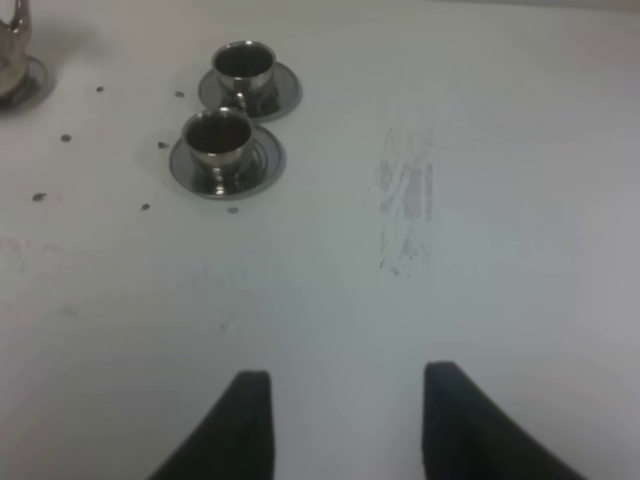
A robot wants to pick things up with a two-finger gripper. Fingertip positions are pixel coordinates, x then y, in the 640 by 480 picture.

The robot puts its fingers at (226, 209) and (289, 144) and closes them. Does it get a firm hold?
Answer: No

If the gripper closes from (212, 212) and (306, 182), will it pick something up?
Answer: No

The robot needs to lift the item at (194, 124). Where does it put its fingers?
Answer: [[179, 178], [272, 152]]

